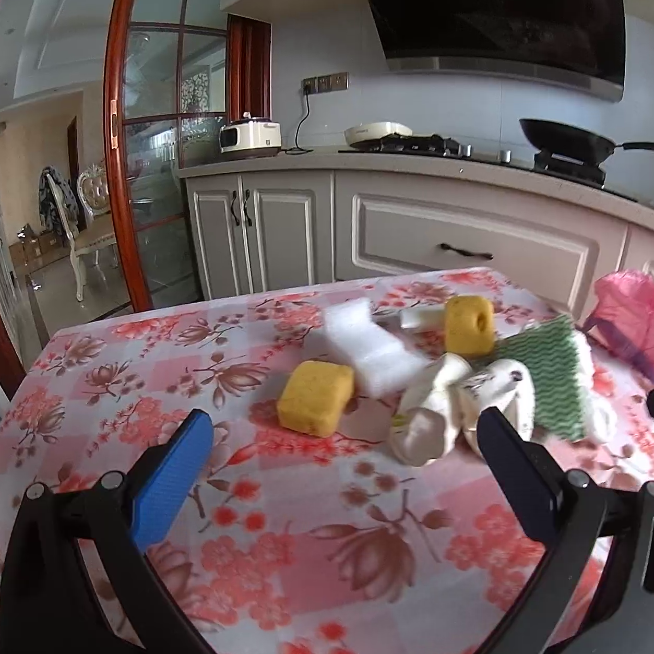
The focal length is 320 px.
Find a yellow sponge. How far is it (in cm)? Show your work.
Pixel: (319, 389)
Edges: (287, 382), (343, 409)
Size in the image = √((343 − 287)² + (409 − 382)²) = 62 px
Real size ≈ 5.1 cm
Depth = focal length × real size ÷ size in the image = 320 × 5.1 ÷ 62 = 26.3 cm
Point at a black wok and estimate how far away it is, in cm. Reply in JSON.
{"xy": [556, 137], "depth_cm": 60.2}
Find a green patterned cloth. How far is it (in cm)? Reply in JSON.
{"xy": [545, 347], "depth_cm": 25.4}
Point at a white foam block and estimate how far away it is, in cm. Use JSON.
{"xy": [379, 358], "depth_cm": 27.4}
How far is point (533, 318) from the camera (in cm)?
41.4
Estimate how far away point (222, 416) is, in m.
0.263
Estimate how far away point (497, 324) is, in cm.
39.9
